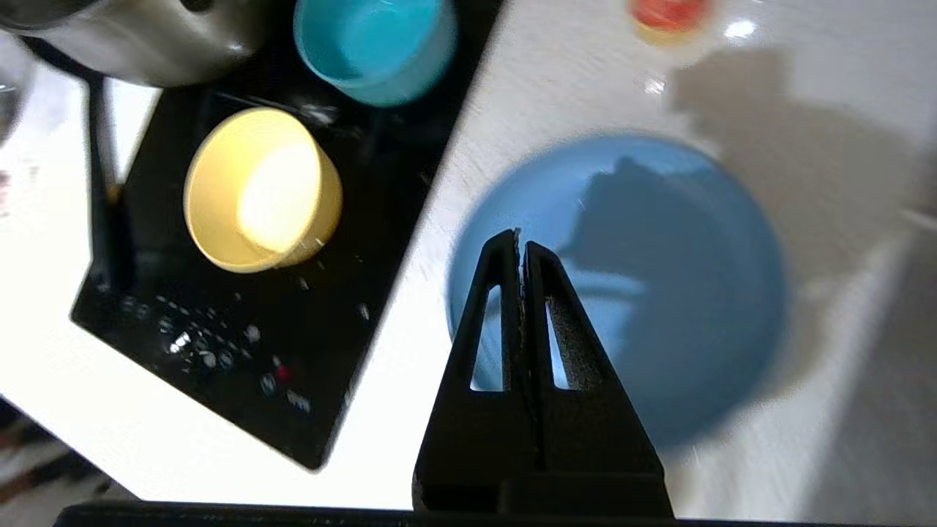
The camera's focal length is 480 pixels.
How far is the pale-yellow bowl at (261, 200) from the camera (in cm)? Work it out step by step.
True span ≈ 12.1 cm
Endpoints: (210, 132), (306, 259)
Apparent span = √((306 - 210)² + (259 - 132)²) = 159 px
Depth = focal length · true span / apparent span = 480 · 12.1 / 159 = 36.5 cm
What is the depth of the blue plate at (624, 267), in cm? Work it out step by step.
True span ≈ 19.4 cm
Endpoints: (492, 189), (774, 356)
Apparent span = √((774 - 492)² + (356 - 189)²) = 328 px
Depth = focal length · true span / apparent span = 480 · 19.4 / 328 = 28.4 cm
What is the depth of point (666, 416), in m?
0.284
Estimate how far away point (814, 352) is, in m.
0.277
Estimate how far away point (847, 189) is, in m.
0.284
